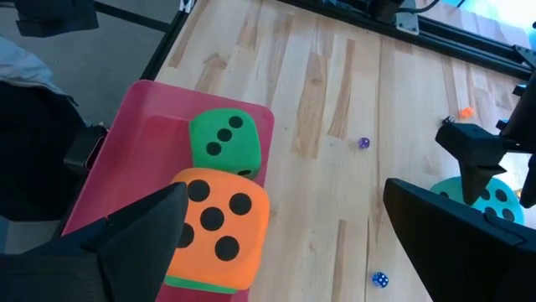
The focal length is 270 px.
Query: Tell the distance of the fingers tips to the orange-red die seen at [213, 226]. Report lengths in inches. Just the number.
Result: 4.1
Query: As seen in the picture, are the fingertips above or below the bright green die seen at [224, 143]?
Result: below
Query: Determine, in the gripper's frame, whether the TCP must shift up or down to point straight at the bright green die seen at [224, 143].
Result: down
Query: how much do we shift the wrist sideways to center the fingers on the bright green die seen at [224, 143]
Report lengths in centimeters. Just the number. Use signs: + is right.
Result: -5.9
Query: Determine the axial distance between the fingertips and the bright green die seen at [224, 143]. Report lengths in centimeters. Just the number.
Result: 19.5
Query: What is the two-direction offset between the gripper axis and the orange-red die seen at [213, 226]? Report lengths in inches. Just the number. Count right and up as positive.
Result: (-1.9, -2.5)
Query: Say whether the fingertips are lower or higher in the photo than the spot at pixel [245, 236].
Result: higher
